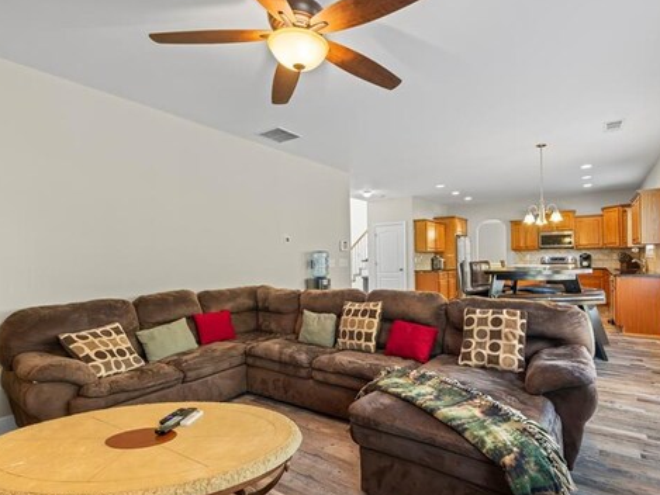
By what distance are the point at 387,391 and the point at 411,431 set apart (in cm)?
33

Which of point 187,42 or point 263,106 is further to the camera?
point 263,106

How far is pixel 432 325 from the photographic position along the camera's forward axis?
2.96m

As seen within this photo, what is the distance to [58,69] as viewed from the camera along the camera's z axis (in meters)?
3.19

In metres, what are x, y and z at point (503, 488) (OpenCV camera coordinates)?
(0.74, 1.02, 1.44)

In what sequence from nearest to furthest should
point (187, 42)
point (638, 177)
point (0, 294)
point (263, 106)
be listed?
point (187, 42) < point (0, 294) < point (263, 106) < point (638, 177)

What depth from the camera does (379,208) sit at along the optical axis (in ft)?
29.6

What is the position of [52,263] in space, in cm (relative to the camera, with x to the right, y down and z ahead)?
(-223, 13, 330)

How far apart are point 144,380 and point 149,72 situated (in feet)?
7.89

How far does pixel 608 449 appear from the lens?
214 centimetres

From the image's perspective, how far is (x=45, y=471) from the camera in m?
1.43

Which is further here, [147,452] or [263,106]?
[263,106]

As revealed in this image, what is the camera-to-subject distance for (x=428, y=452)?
166cm

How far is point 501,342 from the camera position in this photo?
7.96ft

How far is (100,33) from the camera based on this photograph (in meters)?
2.63

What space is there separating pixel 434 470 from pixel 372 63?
2.17 m

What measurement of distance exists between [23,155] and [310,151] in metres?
2.95

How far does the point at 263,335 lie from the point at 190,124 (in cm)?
245

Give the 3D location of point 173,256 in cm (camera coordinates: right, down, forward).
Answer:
(-160, 10, 407)

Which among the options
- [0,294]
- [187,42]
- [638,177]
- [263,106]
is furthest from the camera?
[638,177]

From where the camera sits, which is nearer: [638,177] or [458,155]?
[458,155]

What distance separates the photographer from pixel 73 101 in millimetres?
3439

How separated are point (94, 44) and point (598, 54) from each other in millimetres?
3590
